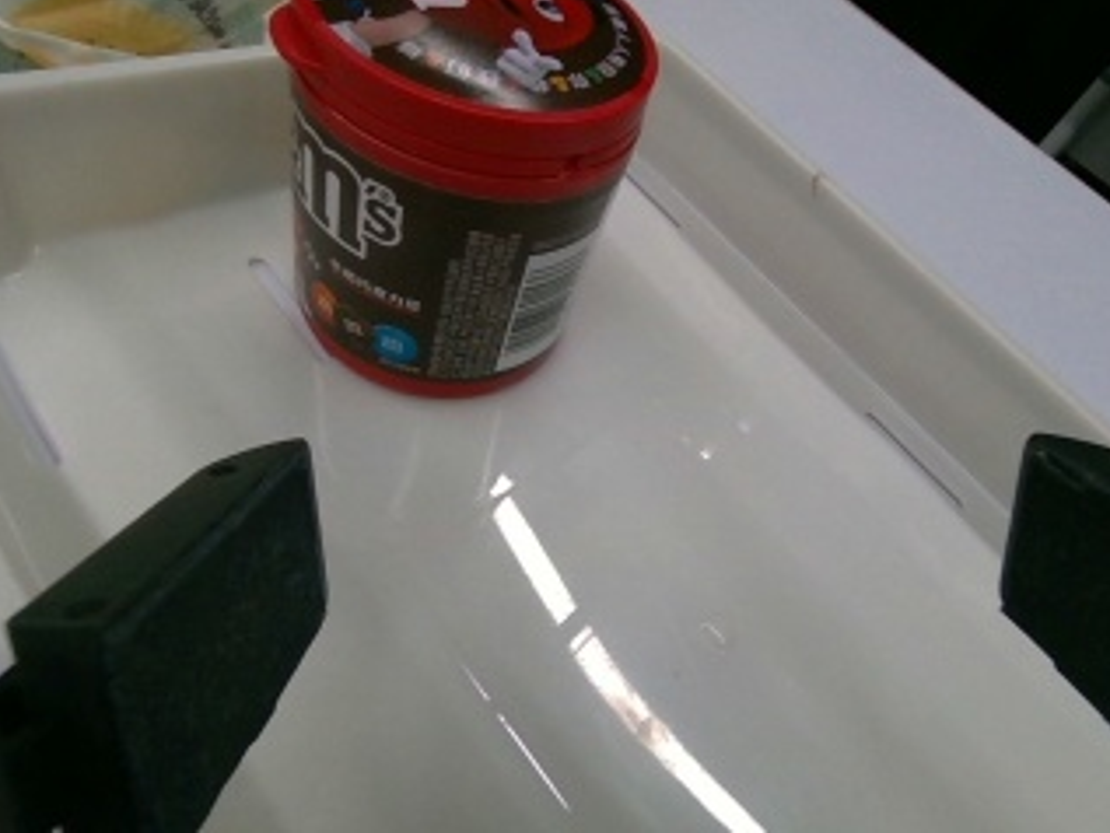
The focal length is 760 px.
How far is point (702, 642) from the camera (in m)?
0.160
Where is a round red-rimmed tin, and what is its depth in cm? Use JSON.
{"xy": [470, 92], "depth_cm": 11.6}
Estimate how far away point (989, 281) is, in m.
0.286
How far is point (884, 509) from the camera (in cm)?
19.8
